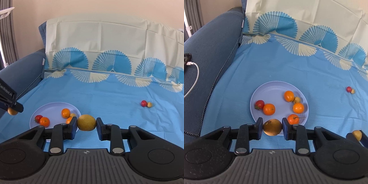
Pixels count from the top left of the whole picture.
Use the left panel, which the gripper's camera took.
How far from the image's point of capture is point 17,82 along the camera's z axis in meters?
0.434

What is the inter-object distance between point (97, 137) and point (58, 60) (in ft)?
1.868

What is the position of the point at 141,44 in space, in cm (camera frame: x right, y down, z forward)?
(34.3, -32.4, 61.8)

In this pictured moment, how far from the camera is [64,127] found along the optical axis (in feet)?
0.312

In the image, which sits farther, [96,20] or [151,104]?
[96,20]

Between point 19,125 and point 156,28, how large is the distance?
97.8 centimetres

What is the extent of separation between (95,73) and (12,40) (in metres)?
0.941

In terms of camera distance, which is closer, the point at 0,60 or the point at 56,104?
the point at 56,104

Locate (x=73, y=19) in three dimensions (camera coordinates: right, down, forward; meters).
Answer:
(-0.120, -0.497, 0.589)

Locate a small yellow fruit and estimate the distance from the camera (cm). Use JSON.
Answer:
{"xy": [149, 104], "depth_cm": 44.8}

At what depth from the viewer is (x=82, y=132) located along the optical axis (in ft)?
1.129

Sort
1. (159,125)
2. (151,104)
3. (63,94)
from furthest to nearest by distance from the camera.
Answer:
(63,94), (151,104), (159,125)

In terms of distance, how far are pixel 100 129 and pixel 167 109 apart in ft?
1.632

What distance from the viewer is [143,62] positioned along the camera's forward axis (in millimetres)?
660

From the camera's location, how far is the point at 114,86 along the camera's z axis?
584 mm

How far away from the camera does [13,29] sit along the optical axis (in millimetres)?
733

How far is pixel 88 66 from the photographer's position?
27.76 inches

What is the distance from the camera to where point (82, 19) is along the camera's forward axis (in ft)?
1.925

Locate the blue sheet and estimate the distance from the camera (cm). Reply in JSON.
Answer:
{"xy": [116, 99], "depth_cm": 50.0}
